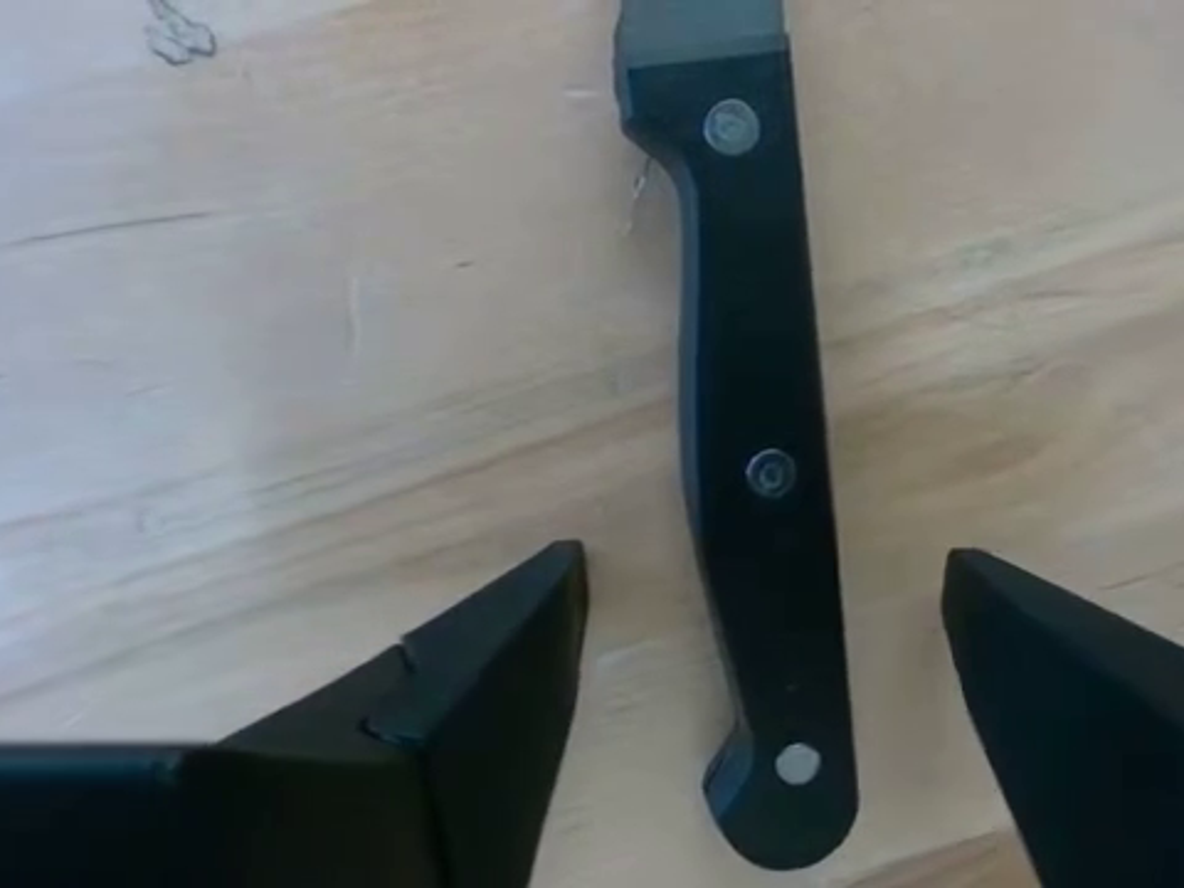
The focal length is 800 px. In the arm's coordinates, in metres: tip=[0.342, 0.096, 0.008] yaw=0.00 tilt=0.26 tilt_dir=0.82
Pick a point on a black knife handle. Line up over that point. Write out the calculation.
Black knife handle: at (760, 371)
Where the gripper would land: (759, 591)
Error right in the picture ≈ -0.004 m
Error up in the picture ≈ 0.030 m
Picture right, in the arm's axes = (cos(yaw), sin(yaw)) = (cos(0.00), sin(0.00)) = (1.000, 0.000)
Picture up, in the arm's axes = (-sin(yaw), cos(yaw)) = (0.000, 1.000)
Move = error right · picture right + error up · picture up = -0.004 · (1.000, 0.000) + 0.030 · (0.000, 1.000) = (-0.004, 0.030) m
Goal = tip + move = (0.342, 0.096) + (-0.004, 0.030) = (0.338, 0.126) m
Distance to move = √((-0.004)² + 0.030²) = 0.030 m
Lined up before the move (within 0.02 m)? 0.030 ≥ 0.02, so no
